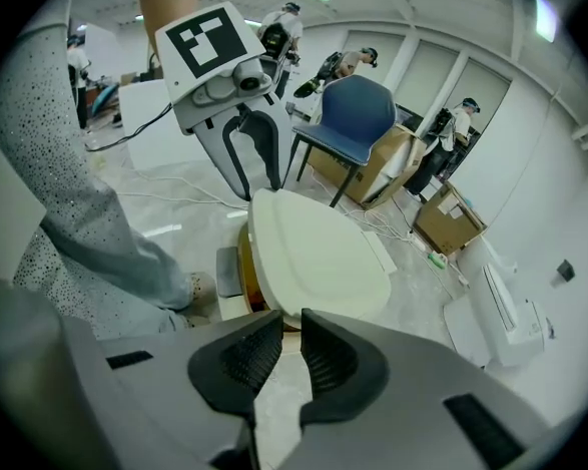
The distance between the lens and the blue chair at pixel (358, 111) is 74.9 cm.
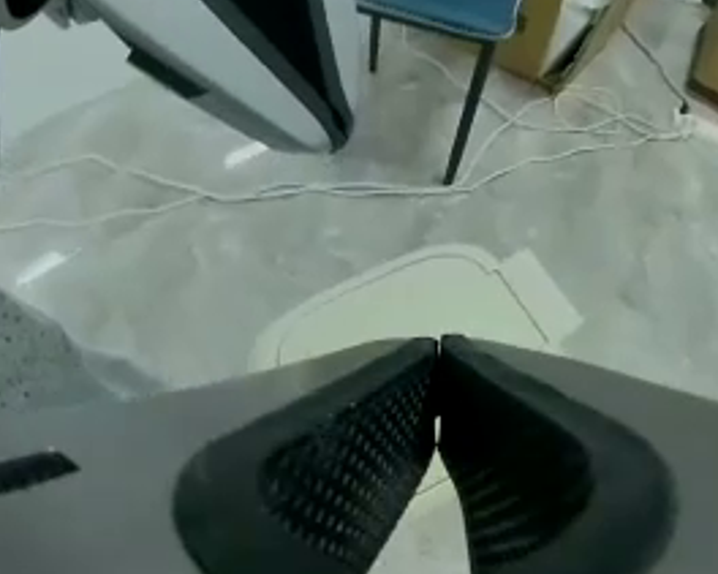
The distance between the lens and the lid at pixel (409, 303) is 44.2 cm.
